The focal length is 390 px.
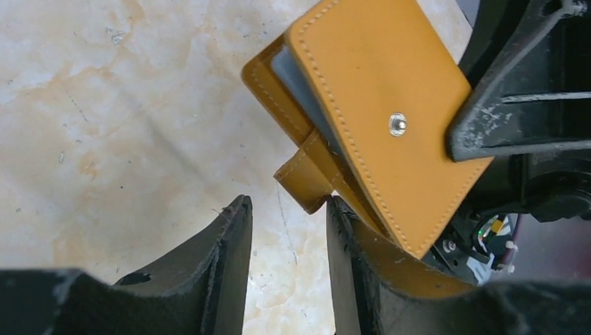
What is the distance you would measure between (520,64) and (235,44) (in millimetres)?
204

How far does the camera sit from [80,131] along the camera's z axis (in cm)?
22.4

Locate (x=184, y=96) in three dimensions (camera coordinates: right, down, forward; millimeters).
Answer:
(-78, -50, 267)

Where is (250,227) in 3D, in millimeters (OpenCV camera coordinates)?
(-17, 22, 143)

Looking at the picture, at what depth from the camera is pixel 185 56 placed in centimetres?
27.5

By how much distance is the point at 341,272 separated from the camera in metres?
0.11

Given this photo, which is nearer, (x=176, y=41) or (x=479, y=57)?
(x=479, y=57)

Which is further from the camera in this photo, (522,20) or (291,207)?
(291,207)

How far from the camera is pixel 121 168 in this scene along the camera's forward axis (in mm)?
234

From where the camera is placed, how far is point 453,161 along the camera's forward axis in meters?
0.16

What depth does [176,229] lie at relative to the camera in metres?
0.25

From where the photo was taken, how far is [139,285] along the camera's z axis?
6.9 cm

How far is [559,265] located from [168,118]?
56.2cm

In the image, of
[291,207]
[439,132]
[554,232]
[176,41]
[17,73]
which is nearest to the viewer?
[439,132]

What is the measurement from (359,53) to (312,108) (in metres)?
0.03

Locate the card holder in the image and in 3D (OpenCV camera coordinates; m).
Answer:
(376, 93), at (0.028, -0.026, 0.133)

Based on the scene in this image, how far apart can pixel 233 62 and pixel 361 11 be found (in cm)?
18.7

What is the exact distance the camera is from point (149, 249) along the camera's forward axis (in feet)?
0.77
